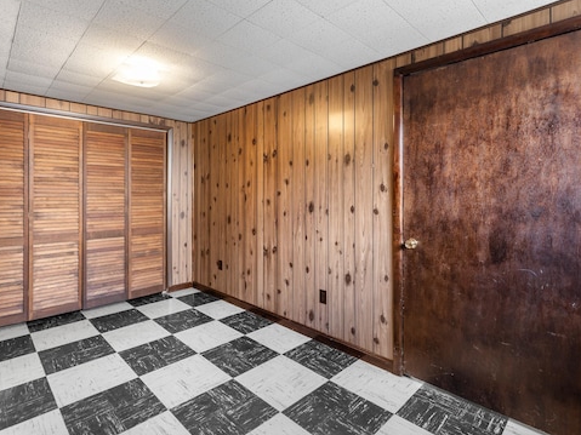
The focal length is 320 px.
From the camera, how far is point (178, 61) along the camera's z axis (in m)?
2.26

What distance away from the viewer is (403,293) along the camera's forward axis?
90.8 inches

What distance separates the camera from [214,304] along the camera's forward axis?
3.68 metres

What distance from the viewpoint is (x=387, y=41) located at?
2.06m

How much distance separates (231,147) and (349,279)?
2072mm

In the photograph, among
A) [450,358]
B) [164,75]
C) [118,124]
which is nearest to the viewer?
[450,358]

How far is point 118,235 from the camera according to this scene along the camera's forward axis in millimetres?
3648

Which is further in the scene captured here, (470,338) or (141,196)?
(141,196)

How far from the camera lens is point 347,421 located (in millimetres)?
1845

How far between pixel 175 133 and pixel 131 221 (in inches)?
50.0

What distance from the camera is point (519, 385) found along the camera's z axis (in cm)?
187

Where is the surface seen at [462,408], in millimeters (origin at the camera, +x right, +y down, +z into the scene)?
(1018, 1137, 1992)

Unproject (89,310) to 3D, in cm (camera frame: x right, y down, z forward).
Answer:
(-222, 102, 341)

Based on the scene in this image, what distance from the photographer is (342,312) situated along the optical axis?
267 centimetres

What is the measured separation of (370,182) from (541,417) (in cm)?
165

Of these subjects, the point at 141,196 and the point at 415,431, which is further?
the point at 141,196

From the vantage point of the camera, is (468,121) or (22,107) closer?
(468,121)

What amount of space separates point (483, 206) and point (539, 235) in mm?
300

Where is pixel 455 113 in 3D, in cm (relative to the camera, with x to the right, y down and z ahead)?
(102, -66, 204)

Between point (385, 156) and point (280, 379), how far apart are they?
5.72 feet

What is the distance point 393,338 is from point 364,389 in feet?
1.36

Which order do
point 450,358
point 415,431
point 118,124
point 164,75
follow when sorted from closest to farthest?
1. point 415,431
2. point 450,358
3. point 164,75
4. point 118,124

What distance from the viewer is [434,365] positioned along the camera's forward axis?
2184 millimetres
